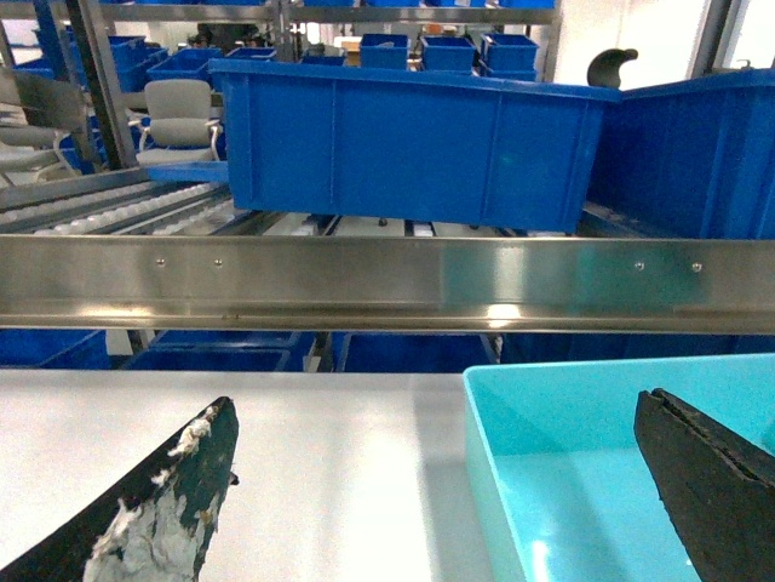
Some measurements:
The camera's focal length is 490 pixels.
In the gripper's forward direction, the gap from the tips to the turquoise bin at <557, 461> measures 0.230 m.
Measured sideways from the fingers, the position of the turquoise bin at <557, 461> is 0.139 m right.
On the wrist cam picture, the turquoise bin at <557, 461> is away from where the fingers aim, vertically, by 0.279 m down.
